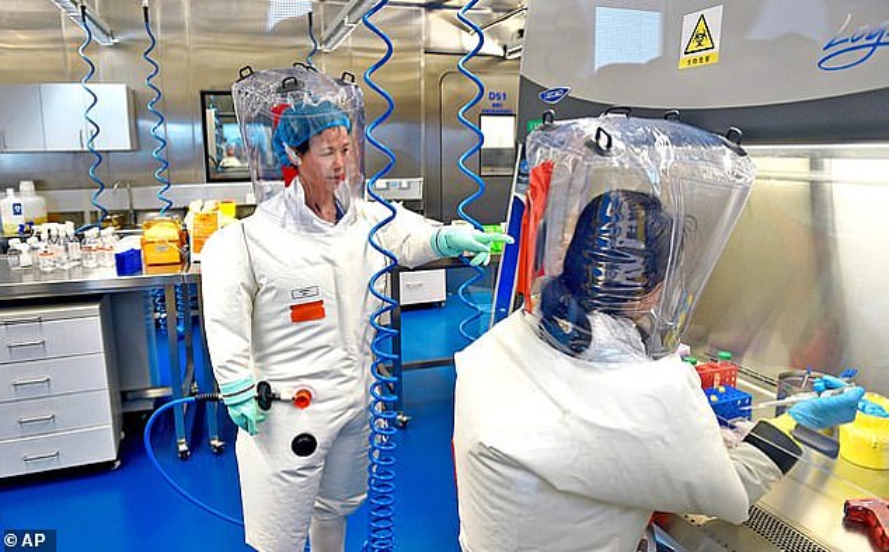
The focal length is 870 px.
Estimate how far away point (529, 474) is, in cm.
150.9
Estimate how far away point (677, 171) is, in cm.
153.9
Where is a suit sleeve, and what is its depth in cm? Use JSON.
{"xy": [227, 303], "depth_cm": 213.7}
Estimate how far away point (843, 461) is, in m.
1.798
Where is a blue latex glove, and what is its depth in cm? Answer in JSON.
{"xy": [467, 243], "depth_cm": 214.8}
